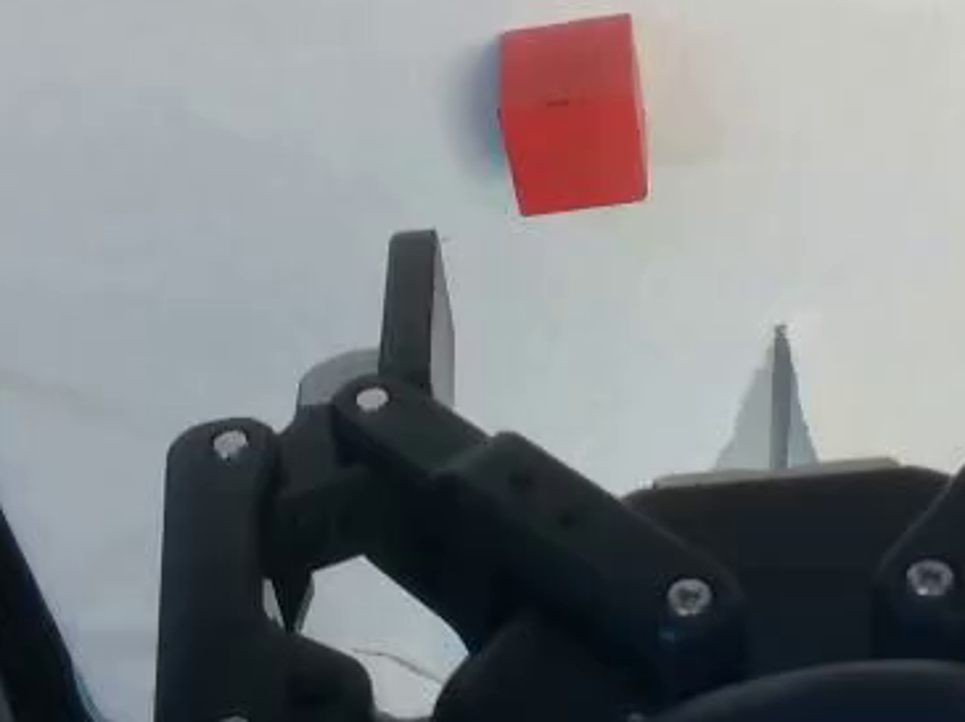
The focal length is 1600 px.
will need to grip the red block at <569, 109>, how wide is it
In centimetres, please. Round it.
5 cm

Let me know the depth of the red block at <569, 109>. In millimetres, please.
564 mm

